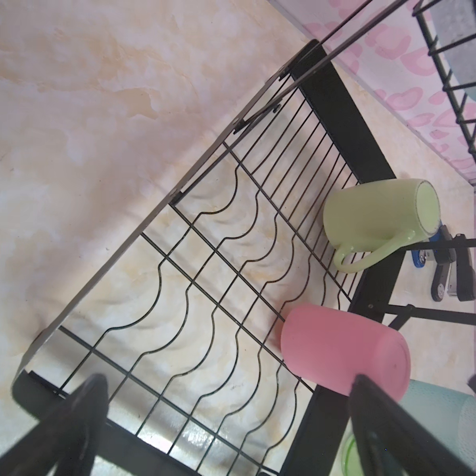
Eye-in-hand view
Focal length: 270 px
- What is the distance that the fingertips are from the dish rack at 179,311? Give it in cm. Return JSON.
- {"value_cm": 18.0}
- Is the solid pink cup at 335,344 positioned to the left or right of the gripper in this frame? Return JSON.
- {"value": "right"}
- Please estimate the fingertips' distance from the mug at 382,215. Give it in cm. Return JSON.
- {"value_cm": 27.7}
